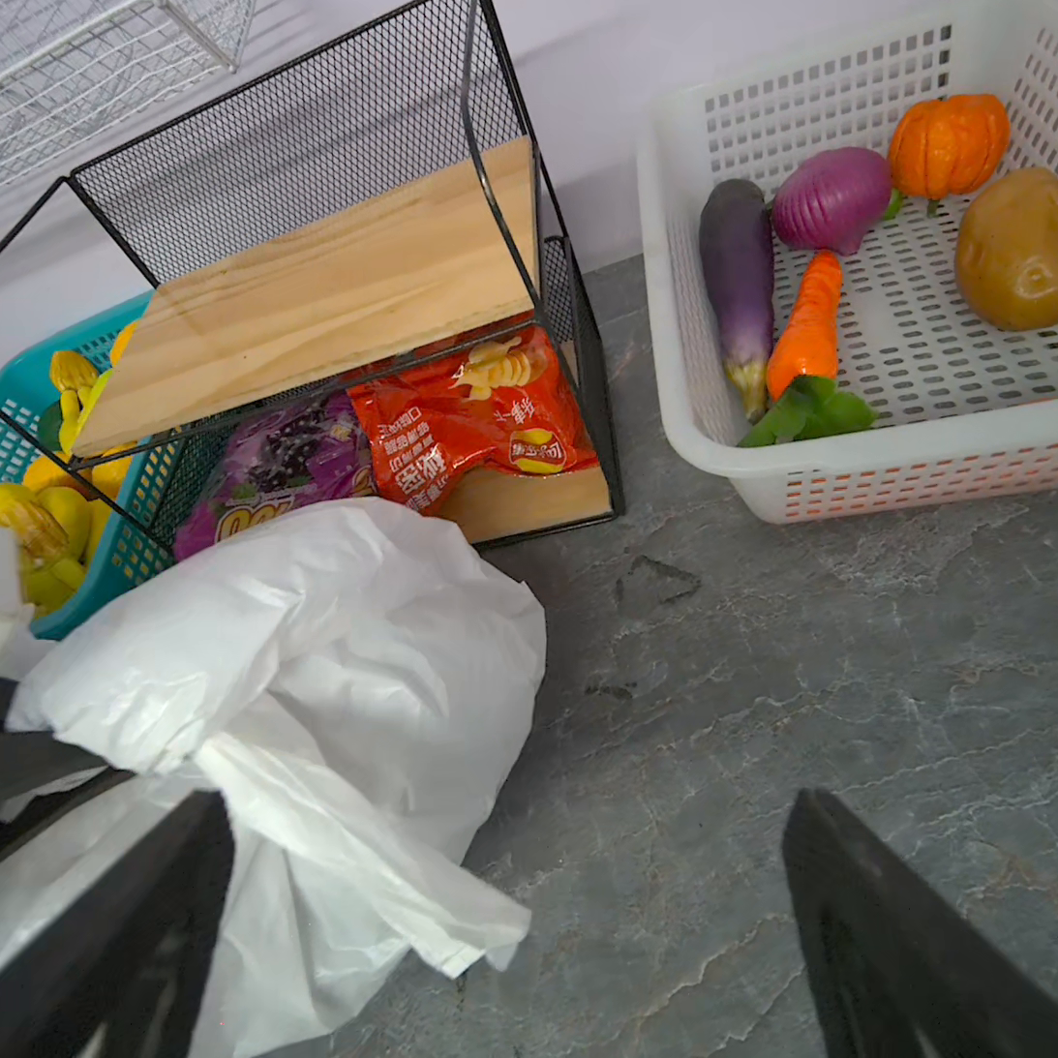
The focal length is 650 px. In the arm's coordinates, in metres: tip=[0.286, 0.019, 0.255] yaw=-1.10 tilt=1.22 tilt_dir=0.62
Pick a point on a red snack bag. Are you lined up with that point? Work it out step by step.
Red snack bag: at (486, 407)
Spot straight below the gripper: (719, 981)
Gap right in the picture ~ -0.080 m
Gap up in the picture ~ 0.283 m
Picture right, in the arm's axes = (cos(yaw), sin(yaw)) = (cos(-1.10), sin(-1.10)) = (0.454, -0.891)
Picture up, in the arm's axes = (-sin(yaw), cos(yaw)) = (0.891, 0.454)
Move = gap right * picture right + gap up * picture up = -0.080 * (0.454, -0.891) + 0.283 * (0.891, 0.454) = (0.216, 0.200) m
Target = tip + move = (0.286, 0.019) + (0.216, 0.200) = (0.502, 0.219) m
Length of the move = sqrt(0.216**2 + 0.200**2) = 0.294 m
Lined up (within 0.02 m)? 0.294 >= 0.02, so no
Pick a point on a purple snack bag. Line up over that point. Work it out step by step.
Purple snack bag: at (298, 459)
Spot straight below the gripper: (719, 981)
Gap right in the picture ~ -0.213 m
Gap up in the picture ~ 0.270 m
Picture right, in the arm's axes = (cos(yaw), sin(yaw)) = (cos(-1.10), sin(-1.10)) = (0.454, -0.891)
Picture up, in the arm's axes = (-sin(yaw), cos(yaw)) = (0.891, 0.454)
Move = gap right * picture right + gap up * picture up = -0.213 * (0.454, -0.891) + 0.270 * (0.891, 0.454) = (0.144, 0.312) m
Target = tip + move = (0.286, 0.019) + (0.144, 0.312) = (0.430, 0.331) m
Length of the move = sqrt(0.144**2 + 0.312**2) = 0.344 m
Lined up before moving (within 0.02 m)? 0.344 >= 0.02, so no
